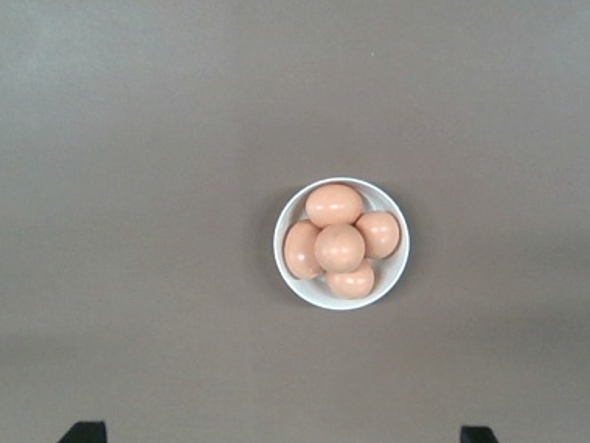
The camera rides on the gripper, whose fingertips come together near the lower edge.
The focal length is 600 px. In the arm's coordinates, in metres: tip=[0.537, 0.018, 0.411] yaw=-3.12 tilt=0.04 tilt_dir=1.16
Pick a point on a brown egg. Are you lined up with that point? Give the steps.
Brown egg: pixel (340, 247)
Where the gripper would land: (319, 223)
Gap right in the picture ~ 0.019 m
Gap up in the picture ~ -0.016 m
Picture right, in the arm's axes = (cos(yaw), sin(yaw)) = (cos(-3.12), sin(-3.12)) = (-1.000, -0.022)
Picture up, in the arm's axes = (-sin(yaw), cos(yaw)) = (0.022, -1.000)
Move = gap right * picture right + gap up * picture up = 0.019 * (-1.000, -0.022) + (-0.016) * (0.022, -1.000) = (-0.019, 0.016) m
New position = tip + move = (0.537, 0.018) + (-0.019, 0.016) = (0.518, 0.034) m
Length of the move = sqrt((-0.019)**2 + 0.016**2) = 0.025 m
Lined up (within 0.02 m)? 0.025 >= 0.02, so no
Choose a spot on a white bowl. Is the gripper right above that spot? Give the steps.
White bowl: pixel (388, 268)
Where the gripper would land: (319, 223)
Gap right in the picture ~ 0.062 m
Gap up in the picture ~ -0.042 m
Picture right, in the arm's axes = (cos(yaw), sin(yaw)) = (cos(-3.12), sin(-3.12)) = (-1.000, -0.022)
Picture up, in the arm's axes = (-sin(yaw), cos(yaw)) = (0.022, -1.000)
Move = gap right * picture right + gap up * picture up = 0.062 * (-1.000, -0.022) + (-0.042) * (0.022, -1.000) = (-0.063, 0.041) m
New position = tip + move = (0.537, 0.018) + (-0.063, 0.041) = (0.474, 0.059) m
Length of the move = sqrt((-0.063)**2 + 0.041**2) = 0.075 m
Lined up (within 0.02 m)? 0.075 >= 0.02, so no
